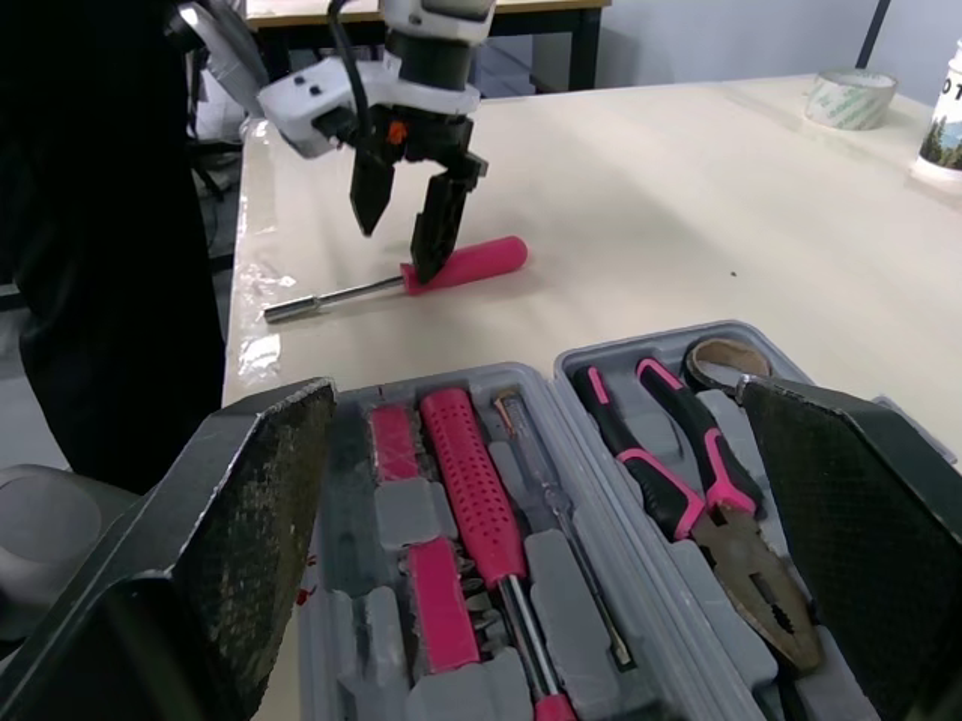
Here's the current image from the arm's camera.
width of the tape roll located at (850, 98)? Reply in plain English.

Around 7.8 cm, I'd say.

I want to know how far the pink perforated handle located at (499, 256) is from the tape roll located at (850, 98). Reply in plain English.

It's about 50.7 cm.

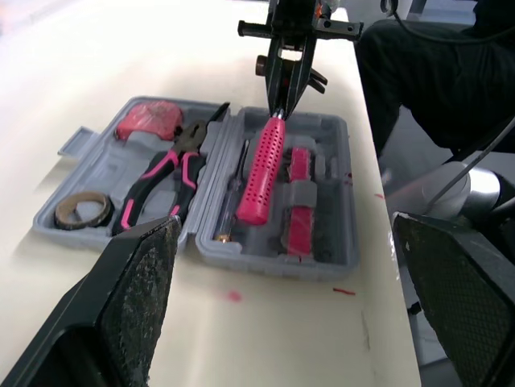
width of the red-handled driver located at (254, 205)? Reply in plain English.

Around 2.1 cm, I'd say.

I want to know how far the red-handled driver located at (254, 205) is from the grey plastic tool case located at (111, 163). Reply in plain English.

It's about 16.0 cm.

